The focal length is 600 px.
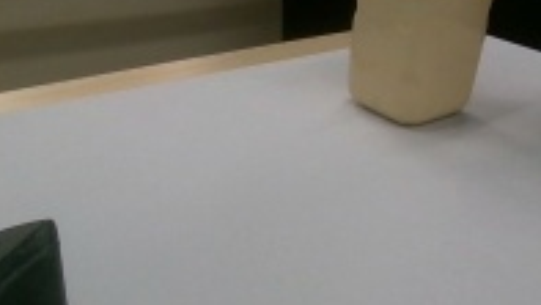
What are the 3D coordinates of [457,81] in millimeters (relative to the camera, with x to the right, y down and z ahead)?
(145, -55, 462)

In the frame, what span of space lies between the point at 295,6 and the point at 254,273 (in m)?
1.312

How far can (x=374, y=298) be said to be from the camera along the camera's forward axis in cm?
27.9

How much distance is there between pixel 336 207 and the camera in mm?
354

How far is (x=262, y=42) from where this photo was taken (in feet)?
6.665

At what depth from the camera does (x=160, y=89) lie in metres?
0.511

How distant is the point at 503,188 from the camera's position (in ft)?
1.261

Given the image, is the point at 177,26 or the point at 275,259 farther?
the point at 177,26

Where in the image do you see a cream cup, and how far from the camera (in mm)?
(418, 42), 431 mm

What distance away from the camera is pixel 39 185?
35.9 cm

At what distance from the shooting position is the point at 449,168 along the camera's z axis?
0.405 meters

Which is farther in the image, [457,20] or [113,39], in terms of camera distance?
[113,39]

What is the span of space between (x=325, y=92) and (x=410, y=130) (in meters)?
0.094

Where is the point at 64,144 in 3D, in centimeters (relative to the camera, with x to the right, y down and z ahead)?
(-13.9, -0.5, 41.0)

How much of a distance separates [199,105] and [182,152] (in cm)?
8.3

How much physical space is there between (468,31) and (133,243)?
0.289 m

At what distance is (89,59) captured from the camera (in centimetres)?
166.2

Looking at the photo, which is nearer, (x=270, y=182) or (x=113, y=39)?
(x=270, y=182)
